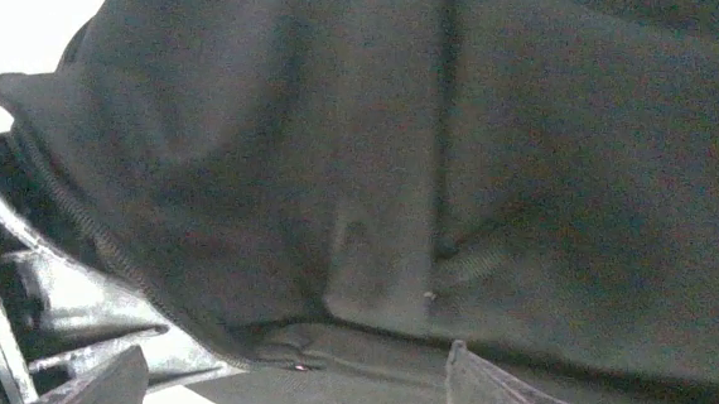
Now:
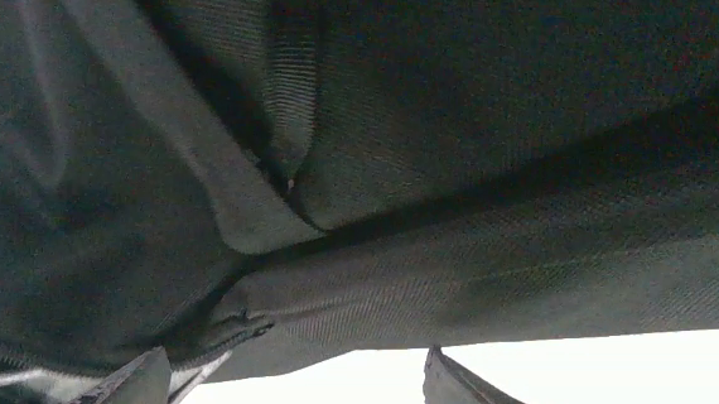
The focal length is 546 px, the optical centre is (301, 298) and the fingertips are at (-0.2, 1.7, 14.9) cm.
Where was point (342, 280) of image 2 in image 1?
[417, 366]
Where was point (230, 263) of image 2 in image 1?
[301, 308]
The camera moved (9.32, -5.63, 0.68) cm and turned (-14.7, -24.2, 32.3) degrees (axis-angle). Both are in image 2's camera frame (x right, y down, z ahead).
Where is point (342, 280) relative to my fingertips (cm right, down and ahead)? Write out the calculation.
Match in image 1: (417, 366)
Lens distortion: small
With the camera's turn undone = (417, 366) rotated by (14.7, 24.2, -32.3) degrees = (674, 65)
Disparity in x = 674 - 342 = 332 px
Pixels from centre = 674 - 301 = 373 px
Depth = (focal length * move right - pixels from centre * move ahead) / disparity = (546 * 9.32 - 373 * 0.68) / 332 = (5088.72 - 253.64) / 332 = 4835.08 / 332 = 14.6 cm
Right of the camera = (x - centre x) * depth / focal length = (342 - 301) * 14.6 / 546 = 1.1 cm
Down from the camera = (y - centre y) * depth / focal length = (280 - 298) * 14.6 / 546 = -0.5 cm
From the fingertips = (right, down, depth) - fingertips = (1.1, -0.5, 14.6) - (-0.2, 1.7, 14.9) = (1.3, -2.2, -0.3) cm
Is that point where the fingertips would close? maybe
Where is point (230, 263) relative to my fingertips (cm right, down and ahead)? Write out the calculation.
Match in image 1: (301, 308)
Lens distortion: small
With the camera's turn undone = (301, 308) rotated by (14.7, 24.2, -32.3) degrees = (501, 93)
Disparity in x = 501 - 230 = 271 px
Pixels from centre = 501 - 301 = 200 px
Depth = (focal length * move right - pixels from centre * move ahead) / disparity = (546 * 9.32 - 200 * 0.68) / 271 = (5088.72 - 136) / 271 = 4952.72 / 271 = 18.3 cm
Right of the camera = (x - centre x) * depth / focal length = (230 - 301) * 18.3 / 546 = -2.4 cm
Down from the camera = (y - centre y) * depth / focal length = (263 - 298) * 18.3 / 546 = -1.2 cm
From the fingertips = (right, down, depth) - fingertips = (-2.4, -1.2, 18.3) - (-0.2, 1.7, 14.9) = (-2.2, -2.9, 3.4) cm
Is that point where the fingertips would close? no
